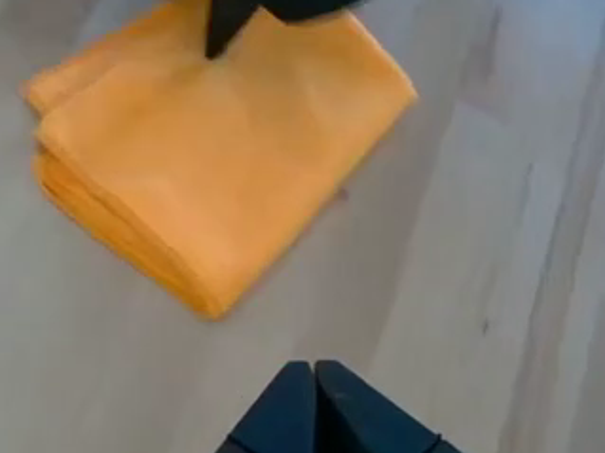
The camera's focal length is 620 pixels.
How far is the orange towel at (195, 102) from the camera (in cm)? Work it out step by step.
Real size ≈ 16.0 cm
Endpoints: (116, 35), (320, 208)
Size in the image = √((320 − 116)² + (208 − 35)²) = 267 px
Depth = focal length × real size ÷ size in the image = 620 × 16.0 ÷ 267 = 37.2 cm
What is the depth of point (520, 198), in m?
0.41
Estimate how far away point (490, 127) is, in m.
0.42
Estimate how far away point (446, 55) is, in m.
0.42
